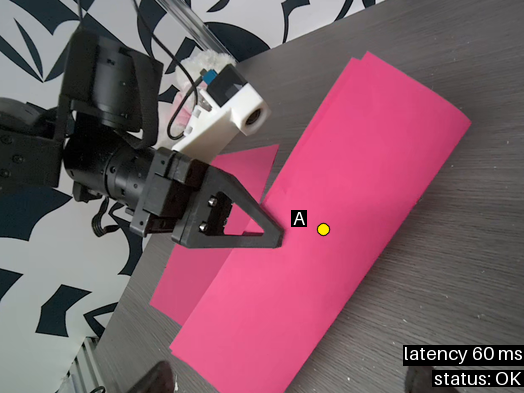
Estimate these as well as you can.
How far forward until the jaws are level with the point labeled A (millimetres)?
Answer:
139 millimetres.
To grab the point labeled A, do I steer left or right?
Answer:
Right.
